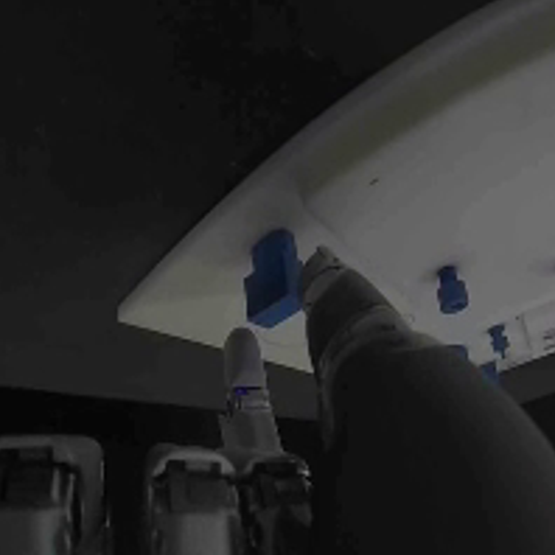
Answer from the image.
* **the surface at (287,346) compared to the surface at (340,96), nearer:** the surface at (340,96)
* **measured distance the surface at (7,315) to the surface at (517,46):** 22.5 cm
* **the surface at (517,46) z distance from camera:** 8.7 cm
